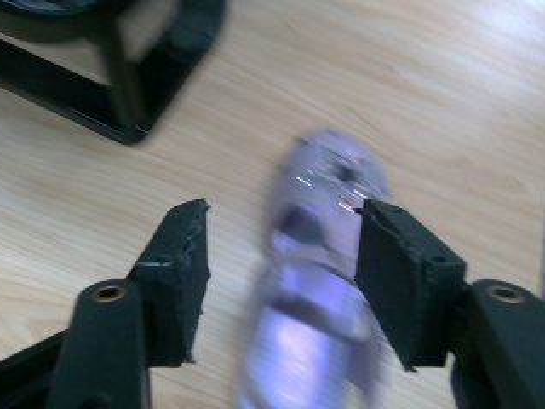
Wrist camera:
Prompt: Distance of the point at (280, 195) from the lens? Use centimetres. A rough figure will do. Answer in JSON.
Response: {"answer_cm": 20}

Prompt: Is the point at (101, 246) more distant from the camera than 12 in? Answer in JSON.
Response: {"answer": false}

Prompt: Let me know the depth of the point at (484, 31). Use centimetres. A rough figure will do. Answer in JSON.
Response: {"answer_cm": 34}

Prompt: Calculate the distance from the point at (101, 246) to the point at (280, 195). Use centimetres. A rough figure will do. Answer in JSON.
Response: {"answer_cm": 11}

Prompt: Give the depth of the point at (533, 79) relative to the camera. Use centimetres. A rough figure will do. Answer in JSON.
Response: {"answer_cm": 32}

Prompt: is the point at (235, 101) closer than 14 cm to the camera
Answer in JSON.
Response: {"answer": false}

